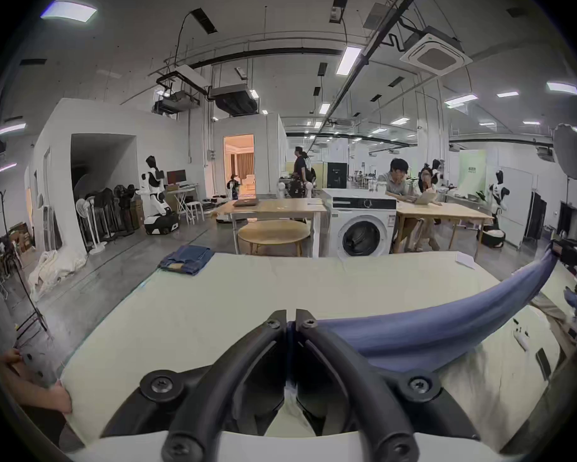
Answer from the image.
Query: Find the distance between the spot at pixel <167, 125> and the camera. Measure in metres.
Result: Approx. 4.04 m
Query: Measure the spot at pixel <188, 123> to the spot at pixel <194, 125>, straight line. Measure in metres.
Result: Approx. 0.26 m
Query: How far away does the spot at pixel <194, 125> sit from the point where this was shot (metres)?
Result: Approx. 4.73 m
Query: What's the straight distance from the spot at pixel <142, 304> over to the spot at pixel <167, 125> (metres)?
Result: Approx. 5.86 m
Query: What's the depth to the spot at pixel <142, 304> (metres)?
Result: Approx. 0.53 m
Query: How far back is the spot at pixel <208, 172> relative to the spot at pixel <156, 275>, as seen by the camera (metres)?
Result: Approx. 4.76 m
